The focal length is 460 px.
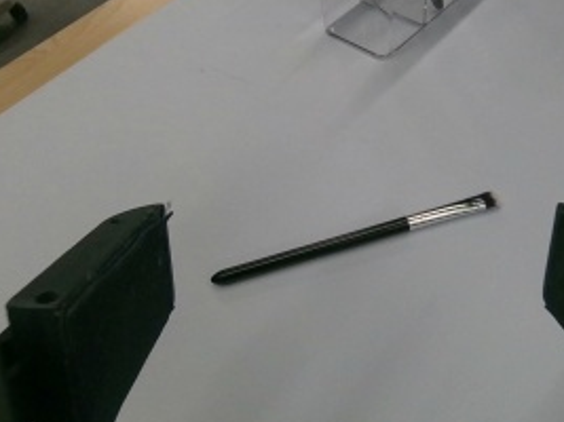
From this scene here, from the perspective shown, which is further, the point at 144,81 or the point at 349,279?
the point at 144,81

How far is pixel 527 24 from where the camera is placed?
29.2 cm

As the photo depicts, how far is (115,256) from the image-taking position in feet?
0.25

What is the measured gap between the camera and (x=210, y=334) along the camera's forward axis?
8.70 inches

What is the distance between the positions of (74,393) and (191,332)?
15.9 cm

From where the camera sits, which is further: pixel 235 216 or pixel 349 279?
pixel 235 216

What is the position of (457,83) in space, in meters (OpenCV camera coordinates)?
(0.109, -0.079, 0.276)

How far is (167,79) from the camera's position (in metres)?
0.33

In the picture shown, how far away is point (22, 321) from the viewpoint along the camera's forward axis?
0.215 feet

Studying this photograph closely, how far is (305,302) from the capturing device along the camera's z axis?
0.720 ft

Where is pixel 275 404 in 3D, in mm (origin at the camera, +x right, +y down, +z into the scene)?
(-2, 82, 197)

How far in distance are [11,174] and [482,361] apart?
301mm

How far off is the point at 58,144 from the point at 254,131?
0.449ft

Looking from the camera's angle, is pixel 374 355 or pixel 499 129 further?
pixel 499 129

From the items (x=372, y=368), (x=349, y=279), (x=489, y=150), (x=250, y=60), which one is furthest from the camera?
(x=250, y=60)

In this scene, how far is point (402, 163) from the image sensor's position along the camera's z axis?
0.25 metres

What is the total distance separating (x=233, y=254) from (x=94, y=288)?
172 mm

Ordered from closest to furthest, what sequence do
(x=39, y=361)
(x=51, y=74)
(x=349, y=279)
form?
(x=39, y=361)
(x=349, y=279)
(x=51, y=74)

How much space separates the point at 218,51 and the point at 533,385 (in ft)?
0.94

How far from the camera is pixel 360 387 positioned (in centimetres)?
19.4

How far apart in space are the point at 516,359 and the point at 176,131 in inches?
9.13

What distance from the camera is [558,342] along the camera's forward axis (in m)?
0.19

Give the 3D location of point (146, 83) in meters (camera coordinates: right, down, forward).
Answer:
(-0.097, -0.093, 0.336)
